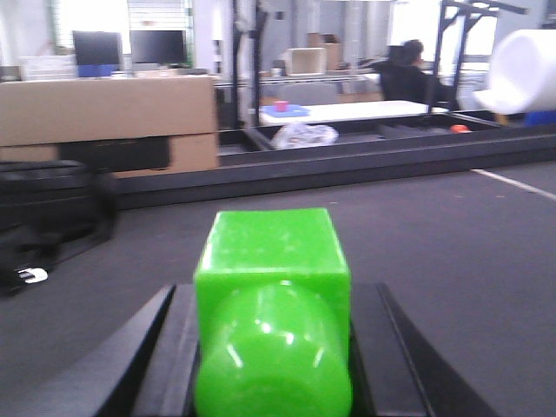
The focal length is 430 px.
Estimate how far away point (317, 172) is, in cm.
104.8
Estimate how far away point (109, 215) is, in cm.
81.7
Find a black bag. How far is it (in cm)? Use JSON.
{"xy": [51, 208], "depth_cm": 77.1}
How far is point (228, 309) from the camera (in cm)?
8.4
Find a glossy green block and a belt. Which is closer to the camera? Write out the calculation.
Glossy green block: at (271, 287), depth ≈ 8.6 cm
Belt: at (451, 261), depth ≈ 72.2 cm
Depths: 8.6 < 72.2
Closer: glossy green block
